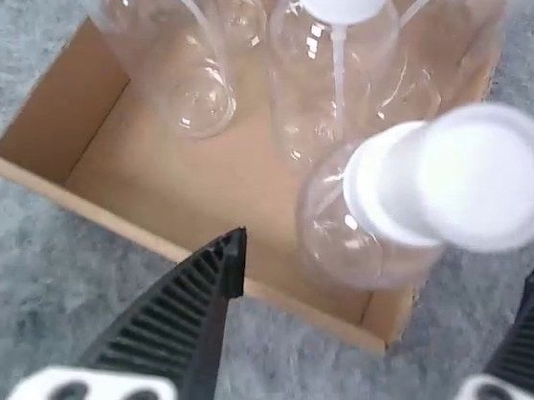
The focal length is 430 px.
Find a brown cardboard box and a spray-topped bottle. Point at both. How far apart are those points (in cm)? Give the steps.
Brown cardboard box: pixel (85, 144), depth ≈ 21.0 cm
Spray-topped bottle: pixel (332, 26), depth ≈ 12.5 cm
Offset in the image plane ≈ 11.6 cm
Depth offset = 21.0 - 12.5 = 8.5 cm
Total distance = sqrt(offset in the image plane^2 + depth offset^2) = sqrt(11.6^2 + 8.5^2) = 14.4 cm
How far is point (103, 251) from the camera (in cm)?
19.9
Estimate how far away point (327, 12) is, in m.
0.12
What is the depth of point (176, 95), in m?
0.23
